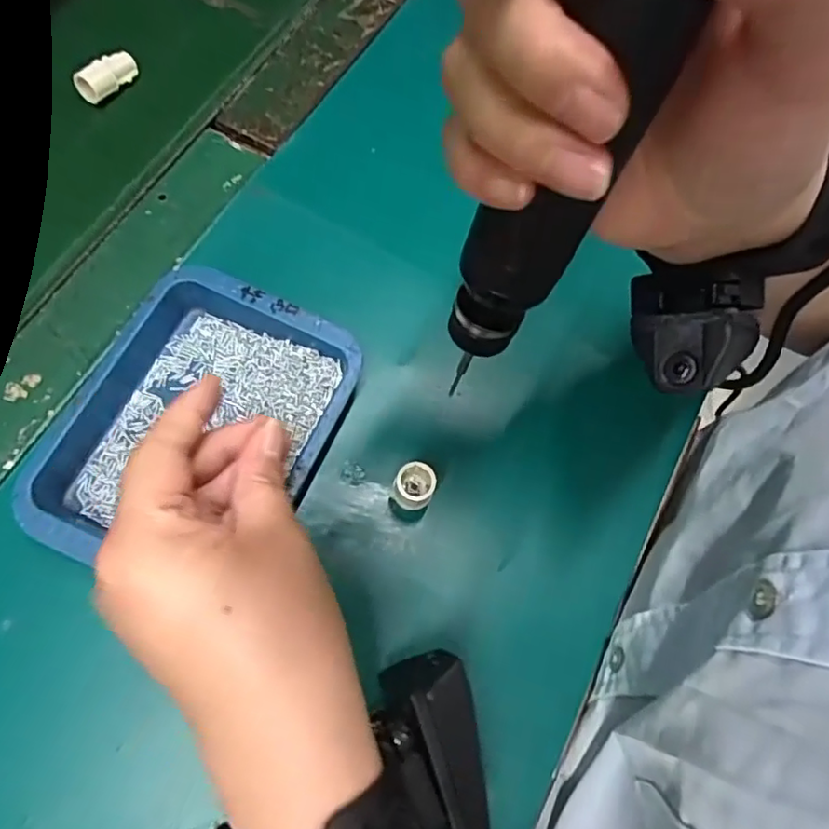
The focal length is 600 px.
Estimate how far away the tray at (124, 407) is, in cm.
30.3
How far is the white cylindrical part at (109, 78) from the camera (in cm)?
39.5
